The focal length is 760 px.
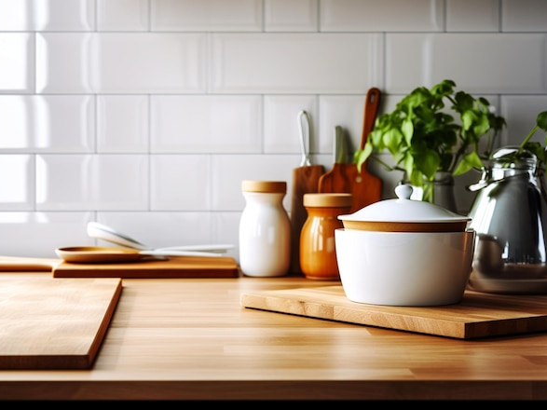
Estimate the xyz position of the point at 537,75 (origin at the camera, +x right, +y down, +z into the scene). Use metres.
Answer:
(0.56, -0.28, 1.63)

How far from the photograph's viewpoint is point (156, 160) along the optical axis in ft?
5.31

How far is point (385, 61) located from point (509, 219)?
1.84ft

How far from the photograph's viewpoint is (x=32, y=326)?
0.83m

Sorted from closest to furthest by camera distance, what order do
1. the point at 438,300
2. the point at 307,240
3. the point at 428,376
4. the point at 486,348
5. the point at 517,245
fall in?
the point at 428,376, the point at 486,348, the point at 438,300, the point at 517,245, the point at 307,240

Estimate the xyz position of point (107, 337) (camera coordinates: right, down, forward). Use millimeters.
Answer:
(-182, 146, 838)

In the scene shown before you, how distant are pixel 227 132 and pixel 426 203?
0.68 meters

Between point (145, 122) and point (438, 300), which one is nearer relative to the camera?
point (438, 300)

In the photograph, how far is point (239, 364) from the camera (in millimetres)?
707

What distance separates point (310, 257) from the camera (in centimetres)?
143

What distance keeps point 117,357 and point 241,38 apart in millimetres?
1013

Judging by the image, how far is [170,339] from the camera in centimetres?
83

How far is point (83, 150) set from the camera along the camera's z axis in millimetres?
1614

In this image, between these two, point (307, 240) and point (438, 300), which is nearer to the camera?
point (438, 300)

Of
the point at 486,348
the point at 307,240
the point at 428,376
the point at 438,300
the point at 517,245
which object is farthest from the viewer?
the point at 307,240

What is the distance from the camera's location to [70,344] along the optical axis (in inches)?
28.9

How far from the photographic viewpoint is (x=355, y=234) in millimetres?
989

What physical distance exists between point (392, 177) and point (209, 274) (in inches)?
18.1

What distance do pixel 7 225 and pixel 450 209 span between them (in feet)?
3.02

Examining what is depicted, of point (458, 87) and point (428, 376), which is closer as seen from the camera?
point (428, 376)

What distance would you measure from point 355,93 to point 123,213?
0.56 metres

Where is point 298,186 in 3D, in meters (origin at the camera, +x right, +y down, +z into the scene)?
(0.05, -0.04, 1.60)

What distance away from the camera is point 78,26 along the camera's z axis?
1613 mm
